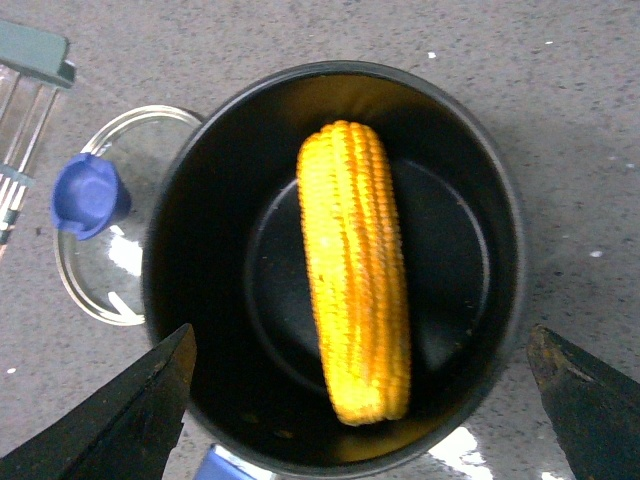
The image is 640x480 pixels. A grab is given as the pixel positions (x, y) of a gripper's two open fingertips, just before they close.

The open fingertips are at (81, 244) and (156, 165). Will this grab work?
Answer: Yes

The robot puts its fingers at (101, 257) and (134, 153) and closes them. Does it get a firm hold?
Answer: Yes

